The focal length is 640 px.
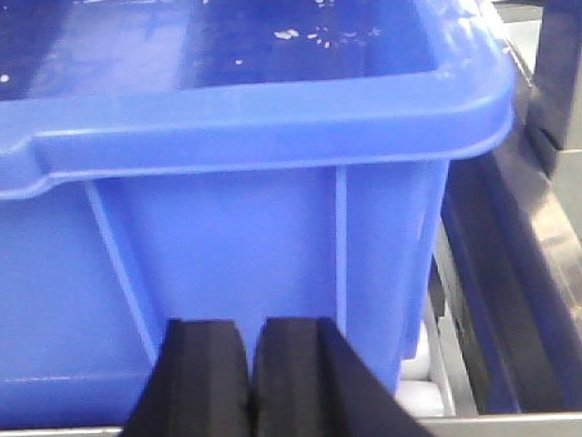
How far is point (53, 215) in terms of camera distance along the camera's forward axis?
0.18 meters

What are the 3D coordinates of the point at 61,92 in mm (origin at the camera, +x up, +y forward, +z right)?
(98, 481, -178)

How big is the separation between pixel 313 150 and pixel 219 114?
2.5 centimetres

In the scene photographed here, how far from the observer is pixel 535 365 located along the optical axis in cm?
30.7

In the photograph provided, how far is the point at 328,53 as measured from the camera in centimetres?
50.0

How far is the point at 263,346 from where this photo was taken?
10.3cm

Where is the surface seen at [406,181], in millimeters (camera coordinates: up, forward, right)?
(10, 179, 32)

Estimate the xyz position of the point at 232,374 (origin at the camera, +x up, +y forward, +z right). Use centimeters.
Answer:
(-2.3, 9.4, -0.9)

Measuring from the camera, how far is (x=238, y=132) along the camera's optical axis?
15.3cm

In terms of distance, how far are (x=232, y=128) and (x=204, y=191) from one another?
0.103ft

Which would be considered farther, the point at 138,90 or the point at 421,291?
the point at 138,90

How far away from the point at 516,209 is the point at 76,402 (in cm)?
22.6

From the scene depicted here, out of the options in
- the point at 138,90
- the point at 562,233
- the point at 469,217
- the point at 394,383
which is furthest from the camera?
the point at 138,90

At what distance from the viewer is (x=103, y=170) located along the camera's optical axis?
159 millimetres

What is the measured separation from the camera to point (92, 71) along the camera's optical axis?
50.1 cm

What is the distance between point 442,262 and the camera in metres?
0.39

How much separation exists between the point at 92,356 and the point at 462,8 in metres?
0.17

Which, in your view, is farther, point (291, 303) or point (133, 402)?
point (133, 402)

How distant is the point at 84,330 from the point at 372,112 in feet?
0.43

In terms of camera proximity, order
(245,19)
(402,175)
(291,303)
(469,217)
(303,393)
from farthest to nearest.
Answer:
(245,19)
(469,217)
(291,303)
(402,175)
(303,393)

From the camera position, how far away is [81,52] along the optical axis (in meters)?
0.53

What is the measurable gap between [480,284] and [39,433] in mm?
226

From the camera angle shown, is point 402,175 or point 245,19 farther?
point 245,19
